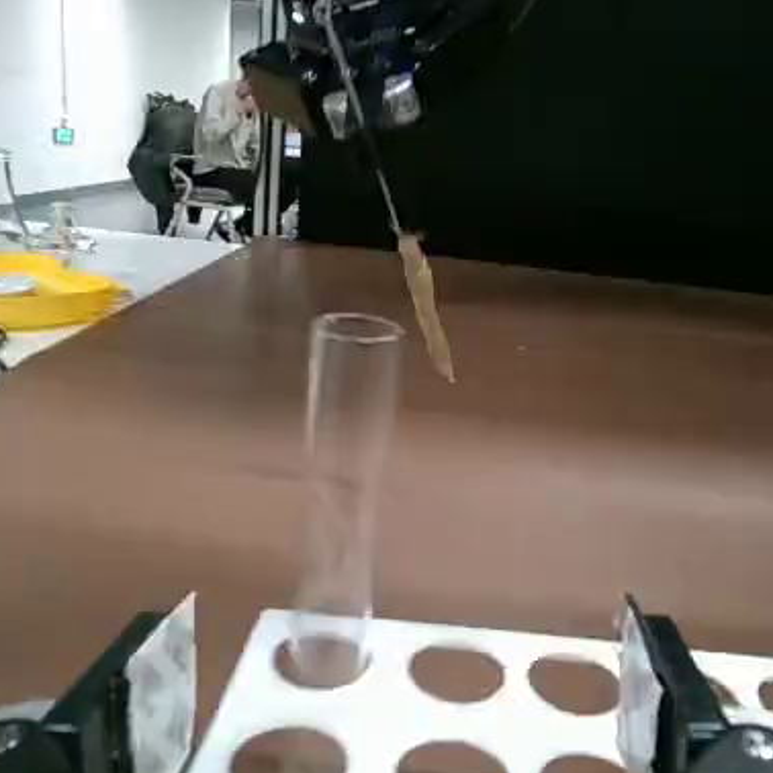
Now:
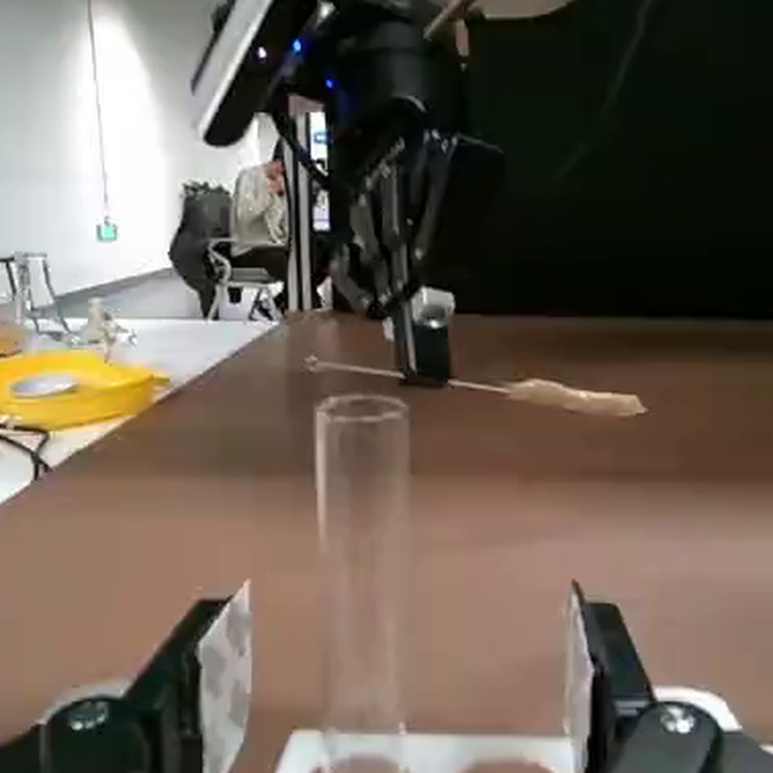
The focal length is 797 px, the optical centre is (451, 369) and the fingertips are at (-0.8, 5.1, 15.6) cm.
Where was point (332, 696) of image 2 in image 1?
[302, 585]
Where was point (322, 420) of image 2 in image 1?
[317, 336]
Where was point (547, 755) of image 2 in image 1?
[495, 644]
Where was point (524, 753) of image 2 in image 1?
[476, 641]
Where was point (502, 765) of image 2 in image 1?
[454, 649]
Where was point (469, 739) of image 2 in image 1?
[428, 626]
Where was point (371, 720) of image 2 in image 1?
[338, 608]
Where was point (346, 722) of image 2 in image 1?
[315, 607]
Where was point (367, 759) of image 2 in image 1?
[332, 637]
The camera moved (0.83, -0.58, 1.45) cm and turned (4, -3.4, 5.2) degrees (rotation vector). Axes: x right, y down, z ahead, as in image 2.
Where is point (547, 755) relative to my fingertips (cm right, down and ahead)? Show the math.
Same point in image 1: (495, 644)
Lens distortion: small
Corrected for the turn = (495, 644) rotated by (-4, 3.4, -5.2) degrees = (573, 702)
Parallax in y = 702 − 755 = -53 px
Pixels from centre = 702 − 369 = 333 px
Depth = (focal length × move down − pixels from centre × move ahead) / parallax = (797 × (-0.58) − 333 × 1.45) / (-53) = (-462.26 − 482.85) / (-53) = -945.11 / (-53) = 17.8 cm
Right of the camera = (x − centre x) × depth / focal length = (547 − 451) × 17.8 / 797 = 2.1 cm
Down from the camera = (y − centre y) × depth / focal length = (755 − 369) × 17.8 / 797 = 8.6 cm
Offset = (right, down, depth) − fingertips = (2.1, 8.6, 17.8) − (-0.8, 5.1, 15.6) = (2.9, 3.5, 2.2) cm
Between the fingers? no
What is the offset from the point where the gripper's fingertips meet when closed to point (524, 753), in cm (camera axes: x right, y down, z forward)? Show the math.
Same point in image 1: (476, 641)
Lens distortion: small
Corrected for the turn = (476, 641) rotated by (-4, 3.4, -5.2) degrees = (553, 700)
Parallax in y = 700 − 753 = -53 px
Pixels from centre = 700 − 369 = 331 px
Depth = (focal length × move down − pixels from centre × move ahead) / parallax = (797 × (-0.58) − 331 × 1.45) / (-53) = (-462.26 − 479.95) / (-53) = -942.21 / (-53) = 17.8 cm
Right of the camera = (x − centre x) × depth / focal length = (524 − 451) × 17.8 / 797 = 1.6 cm
Down from the camera = (y − centre y) × depth / focal length = (753 − 369) × 17.8 / 797 = 8.6 cm
Offset = (right, down, depth) − fingertips = (1.6, 8.6, 17.8) − (-0.8, 5.1, 15.6) = (2.4, 3.5, 2.2) cm
Between the fingers? no
